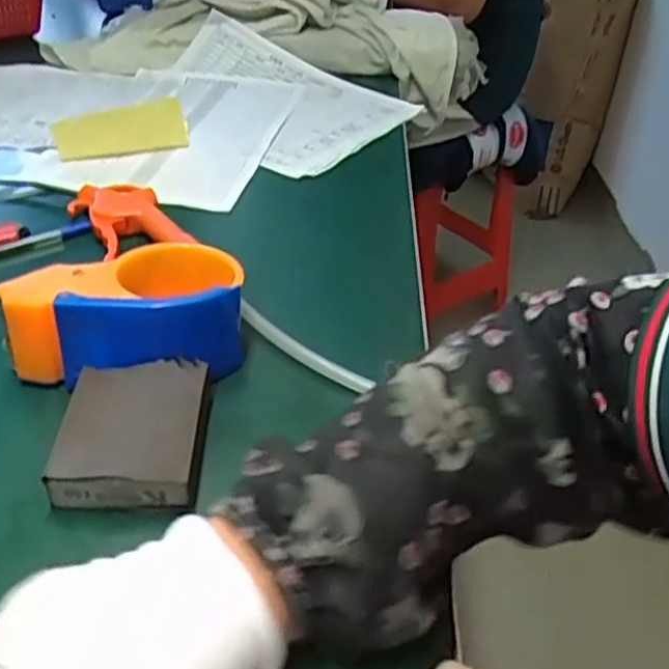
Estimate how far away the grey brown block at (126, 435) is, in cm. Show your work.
Edges: (56, 434), (206, 434)
Real span: about 7.7 cm
Span in pixels = 206 - 56 = 150 px
Focal length: about 710 px
Distance from the camera = focal length * real span / span in pixels = 710 * 7.7 / 150 = 36.4 cm
